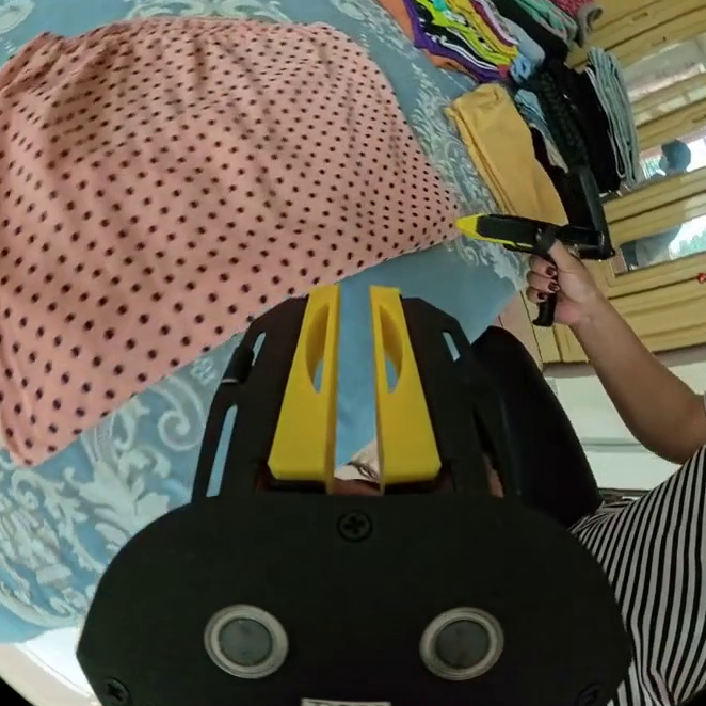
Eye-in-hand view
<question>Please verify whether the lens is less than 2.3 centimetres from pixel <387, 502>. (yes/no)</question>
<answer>no</answer>
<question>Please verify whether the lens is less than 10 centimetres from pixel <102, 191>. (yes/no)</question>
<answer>no</answer>
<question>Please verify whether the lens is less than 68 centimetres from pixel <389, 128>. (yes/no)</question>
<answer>yes</answer>
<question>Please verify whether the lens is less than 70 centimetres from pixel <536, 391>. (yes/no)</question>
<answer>yes</answer>
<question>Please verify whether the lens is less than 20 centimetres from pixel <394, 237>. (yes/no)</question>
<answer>no</answer>
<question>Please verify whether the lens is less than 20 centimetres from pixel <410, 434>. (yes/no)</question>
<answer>yes</answer>
